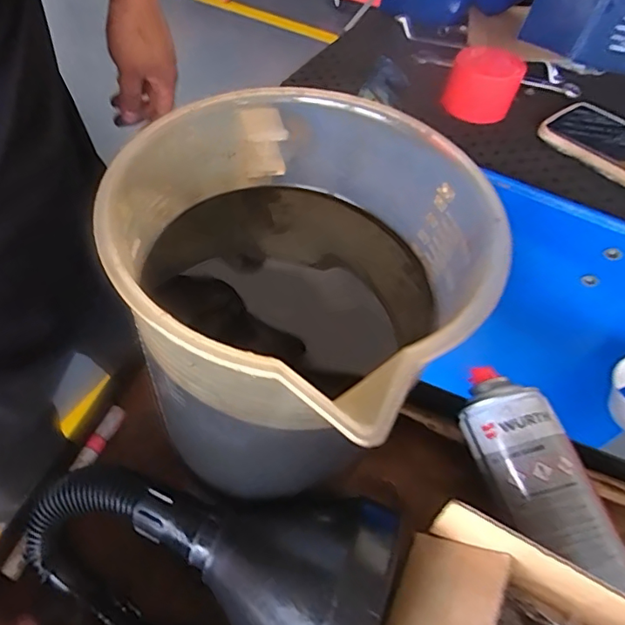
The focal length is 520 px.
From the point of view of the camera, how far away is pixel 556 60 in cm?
57.4

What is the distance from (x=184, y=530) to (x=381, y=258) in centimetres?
21.9

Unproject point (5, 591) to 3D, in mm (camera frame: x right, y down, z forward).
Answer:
(-213, 192, 350)

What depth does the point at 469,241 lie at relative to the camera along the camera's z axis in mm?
278

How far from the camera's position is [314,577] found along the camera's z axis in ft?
1.04

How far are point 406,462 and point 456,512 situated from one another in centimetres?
16.5

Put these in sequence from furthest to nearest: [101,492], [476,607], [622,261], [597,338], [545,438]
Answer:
[597,338] > [622,261] > [545,438] > [101,492] > [476,607]

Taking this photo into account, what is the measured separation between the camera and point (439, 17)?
2.043ft

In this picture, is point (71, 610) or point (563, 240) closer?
point (71, 610)

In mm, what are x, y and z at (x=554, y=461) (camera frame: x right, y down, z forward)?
(158, 97, 387)

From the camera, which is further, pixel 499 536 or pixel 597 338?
pixel 597 338

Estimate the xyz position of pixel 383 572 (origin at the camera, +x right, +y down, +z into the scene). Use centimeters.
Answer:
(3.6, 14.0, 30.7)

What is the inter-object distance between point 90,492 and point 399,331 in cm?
24.1

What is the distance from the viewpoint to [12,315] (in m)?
0.37

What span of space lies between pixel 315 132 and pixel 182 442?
39.6 cm

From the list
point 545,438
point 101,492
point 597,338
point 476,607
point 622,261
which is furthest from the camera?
point 597,338

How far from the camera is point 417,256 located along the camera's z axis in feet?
1.08

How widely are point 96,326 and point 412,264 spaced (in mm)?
285

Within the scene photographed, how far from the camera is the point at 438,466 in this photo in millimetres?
467

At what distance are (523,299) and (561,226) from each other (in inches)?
4.58

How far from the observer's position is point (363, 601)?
0.987 ft

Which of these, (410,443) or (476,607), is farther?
(410,443)

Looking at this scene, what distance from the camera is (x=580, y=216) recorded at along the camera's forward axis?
467mm
